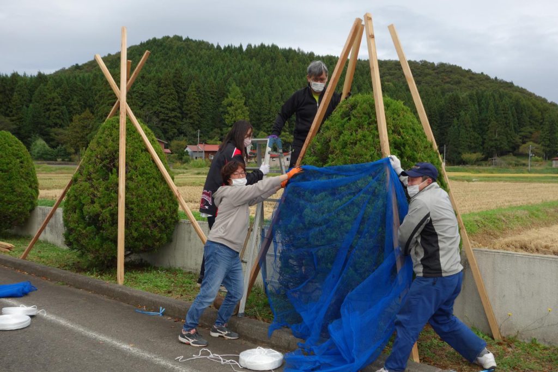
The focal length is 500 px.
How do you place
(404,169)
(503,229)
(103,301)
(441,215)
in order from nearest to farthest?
(441,215), (404,169), (103,301), (503,229)

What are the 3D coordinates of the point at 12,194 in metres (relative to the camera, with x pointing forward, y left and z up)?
(11.97, 6.33, -0.19)

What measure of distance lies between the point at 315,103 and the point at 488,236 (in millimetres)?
7414

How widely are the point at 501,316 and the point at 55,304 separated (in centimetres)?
557

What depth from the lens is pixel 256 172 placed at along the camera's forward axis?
556cm

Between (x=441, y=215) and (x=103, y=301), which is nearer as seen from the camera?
(x=441, y=215)

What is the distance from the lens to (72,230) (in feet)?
26.6

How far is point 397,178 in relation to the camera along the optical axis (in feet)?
14.6

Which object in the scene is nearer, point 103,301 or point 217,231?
point 217,231

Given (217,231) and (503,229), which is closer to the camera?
(217,231)

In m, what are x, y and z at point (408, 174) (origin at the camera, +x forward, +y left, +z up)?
(4.25, -1.10, 0.10)

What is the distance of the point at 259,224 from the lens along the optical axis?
234 inches

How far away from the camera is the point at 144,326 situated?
5.90 m

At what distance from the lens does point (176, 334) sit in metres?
5.64

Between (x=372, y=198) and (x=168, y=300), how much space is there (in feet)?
10.8

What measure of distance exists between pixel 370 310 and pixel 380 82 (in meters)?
2.18

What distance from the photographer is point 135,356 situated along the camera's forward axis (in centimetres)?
488

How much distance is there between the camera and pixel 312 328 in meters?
4.71

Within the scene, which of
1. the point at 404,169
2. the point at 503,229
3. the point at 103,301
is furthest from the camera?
the point at 503,229

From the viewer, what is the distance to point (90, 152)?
8.24m

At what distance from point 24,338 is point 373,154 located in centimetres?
413

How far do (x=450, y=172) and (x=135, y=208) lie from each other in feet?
209

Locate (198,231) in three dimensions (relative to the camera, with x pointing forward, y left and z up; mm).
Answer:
(7254, 1159, -660)
